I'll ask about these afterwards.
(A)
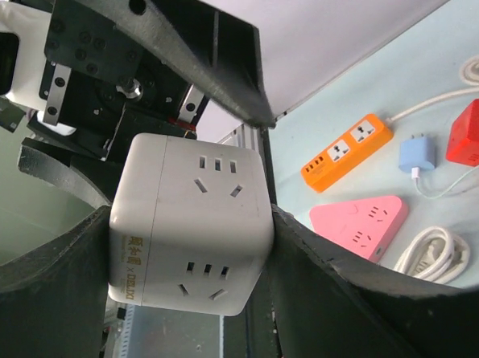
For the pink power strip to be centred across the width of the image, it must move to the left.
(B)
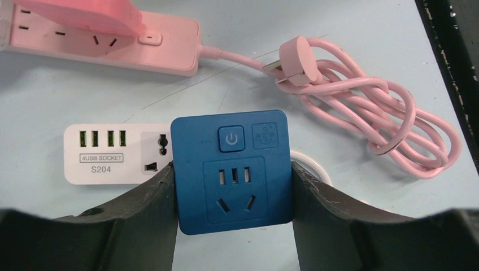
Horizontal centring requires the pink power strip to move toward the right.
